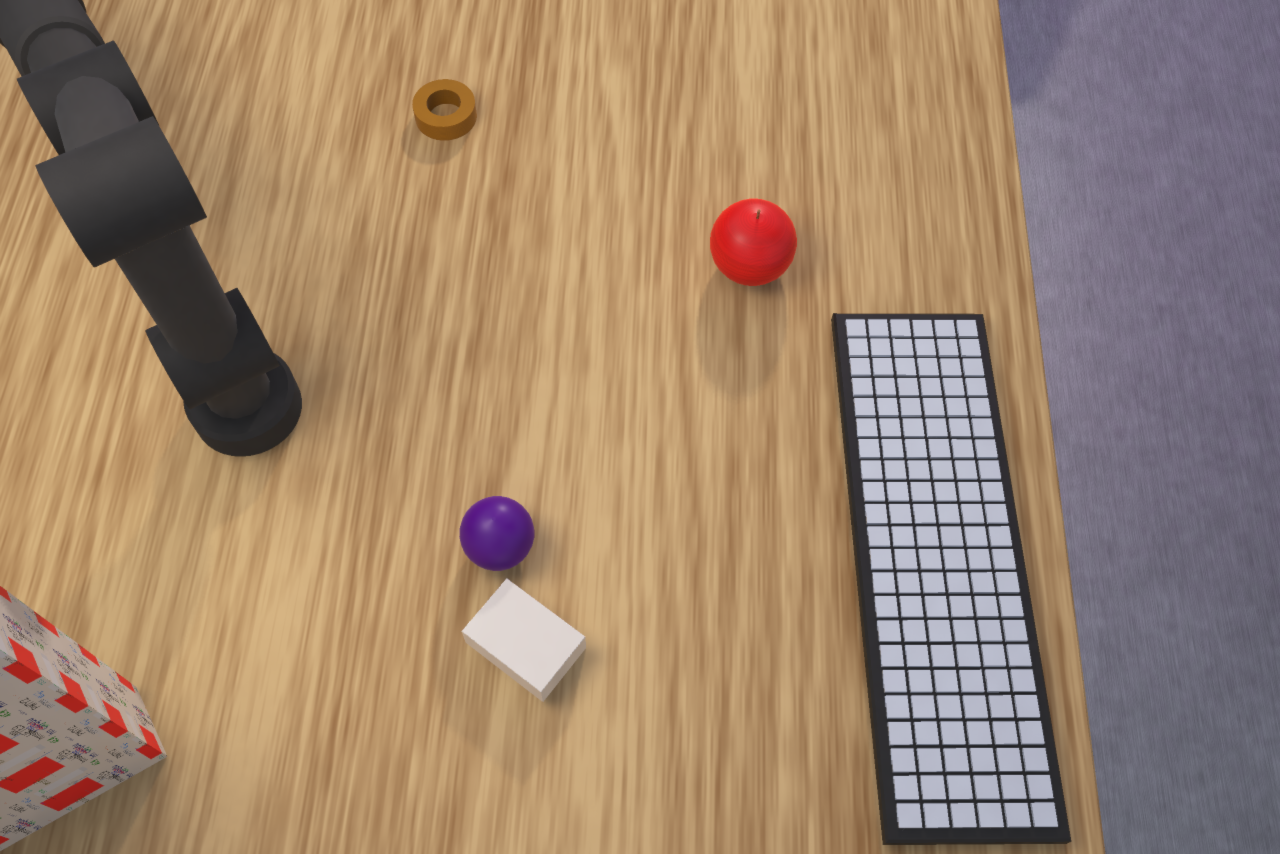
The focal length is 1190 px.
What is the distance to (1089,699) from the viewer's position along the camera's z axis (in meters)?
1.745

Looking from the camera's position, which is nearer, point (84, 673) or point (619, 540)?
point (84, 673)

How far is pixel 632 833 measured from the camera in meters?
0.836

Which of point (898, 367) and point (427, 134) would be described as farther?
point (427, 134)

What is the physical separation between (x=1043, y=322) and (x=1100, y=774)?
2.489ft

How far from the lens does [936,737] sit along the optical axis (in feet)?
2.804

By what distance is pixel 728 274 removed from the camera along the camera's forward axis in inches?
40.13

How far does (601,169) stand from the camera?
1105 millimetres

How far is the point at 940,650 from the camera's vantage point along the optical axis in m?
0.884

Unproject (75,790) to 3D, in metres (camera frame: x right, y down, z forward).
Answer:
(-0.384, 0.247, 0.810)

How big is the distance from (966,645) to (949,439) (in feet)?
0.568

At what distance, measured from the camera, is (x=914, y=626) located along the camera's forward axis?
0.892 m

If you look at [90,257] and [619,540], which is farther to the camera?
[619,540]

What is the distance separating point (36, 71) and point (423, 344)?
348 mm

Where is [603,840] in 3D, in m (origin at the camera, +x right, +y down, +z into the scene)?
(-0.026, 0.289, 0.834)

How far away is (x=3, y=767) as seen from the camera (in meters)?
0.725

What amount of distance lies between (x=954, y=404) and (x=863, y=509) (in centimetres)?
12.5
